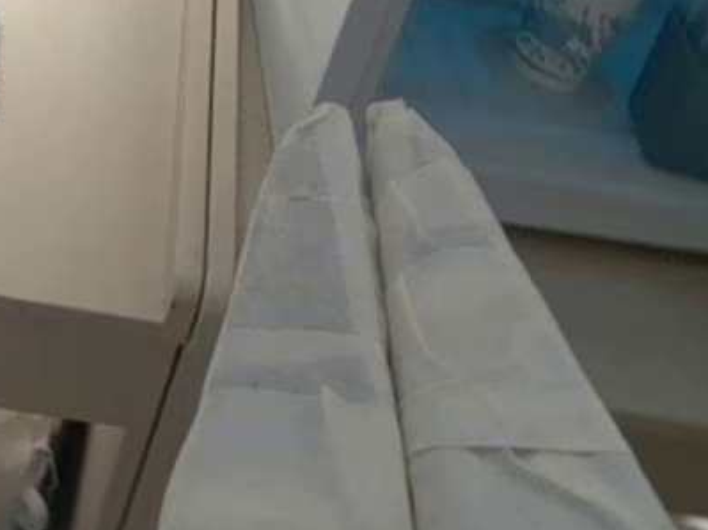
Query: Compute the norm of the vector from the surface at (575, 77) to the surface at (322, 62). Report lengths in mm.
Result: roughly 214 mm
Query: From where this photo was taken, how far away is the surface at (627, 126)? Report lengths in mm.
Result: roughly 778 mm
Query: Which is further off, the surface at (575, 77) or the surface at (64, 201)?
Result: the surface at (575, 77)
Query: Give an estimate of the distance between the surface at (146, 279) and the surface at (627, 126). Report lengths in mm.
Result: roughly 348 mm
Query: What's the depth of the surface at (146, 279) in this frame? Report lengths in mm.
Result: roughly 616 mm
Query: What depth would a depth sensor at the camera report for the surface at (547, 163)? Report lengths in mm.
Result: roughly 726 mm
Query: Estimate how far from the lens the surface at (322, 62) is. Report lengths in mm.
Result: roughly 637 mm
